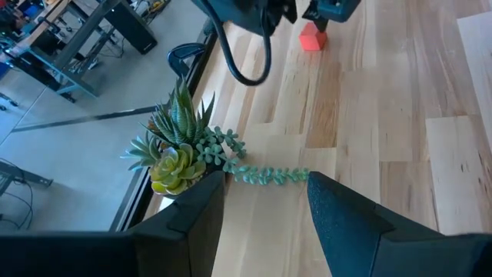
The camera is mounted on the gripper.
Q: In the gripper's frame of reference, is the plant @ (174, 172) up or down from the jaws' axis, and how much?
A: 7.5 cm down
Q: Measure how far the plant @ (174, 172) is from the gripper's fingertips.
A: approx. 19.6 cm
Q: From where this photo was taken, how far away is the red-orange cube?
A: approx. 38.0 cm
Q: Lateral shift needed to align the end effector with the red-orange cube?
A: 8.9 cm to the right
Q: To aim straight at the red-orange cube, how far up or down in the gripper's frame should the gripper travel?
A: 7.2 cm up
